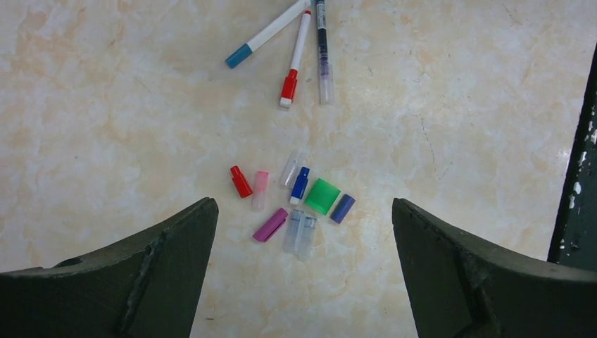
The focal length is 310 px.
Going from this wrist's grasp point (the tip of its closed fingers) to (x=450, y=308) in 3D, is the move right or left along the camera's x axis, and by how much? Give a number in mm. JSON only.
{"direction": "right", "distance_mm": 44}

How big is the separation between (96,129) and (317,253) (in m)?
0.280

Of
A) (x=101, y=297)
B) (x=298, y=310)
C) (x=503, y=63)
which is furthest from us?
(x=503, y=63)

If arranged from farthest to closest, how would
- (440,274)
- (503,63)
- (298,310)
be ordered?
(503,63), (298,310), (440,274)

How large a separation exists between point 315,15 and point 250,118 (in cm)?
14.0

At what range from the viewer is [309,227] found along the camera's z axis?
1.024 ft

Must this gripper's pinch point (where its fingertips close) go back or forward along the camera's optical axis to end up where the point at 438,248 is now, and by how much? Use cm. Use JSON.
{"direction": "back", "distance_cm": 5.1}

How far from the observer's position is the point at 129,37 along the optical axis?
1.134 ft

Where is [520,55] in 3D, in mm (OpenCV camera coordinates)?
(240, -125, 332)

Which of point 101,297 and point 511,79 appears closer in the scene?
point 101,297

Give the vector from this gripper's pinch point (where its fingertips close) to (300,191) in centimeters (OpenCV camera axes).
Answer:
(-0.3, 0.4, 16.2)

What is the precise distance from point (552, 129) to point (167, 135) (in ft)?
1.370

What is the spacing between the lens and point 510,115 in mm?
326

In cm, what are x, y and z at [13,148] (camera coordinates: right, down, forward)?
(-32.3, -2.2, 33.5)

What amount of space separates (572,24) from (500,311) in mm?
416

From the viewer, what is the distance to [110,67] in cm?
34.2

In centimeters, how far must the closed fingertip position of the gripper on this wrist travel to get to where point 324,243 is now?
17.9

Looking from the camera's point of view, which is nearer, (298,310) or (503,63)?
(298,310)

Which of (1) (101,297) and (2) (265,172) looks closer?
(1) (101,297)

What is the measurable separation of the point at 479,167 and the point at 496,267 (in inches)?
11.42

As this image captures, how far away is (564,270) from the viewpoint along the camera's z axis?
0.219 ft

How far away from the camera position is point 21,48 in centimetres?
34.7

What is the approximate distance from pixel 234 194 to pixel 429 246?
0.248m

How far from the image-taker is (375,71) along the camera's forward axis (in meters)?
0.335

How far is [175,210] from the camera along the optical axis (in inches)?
12.75

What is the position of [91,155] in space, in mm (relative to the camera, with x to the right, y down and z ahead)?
(-234, -14, 332)

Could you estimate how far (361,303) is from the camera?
0.310 metres
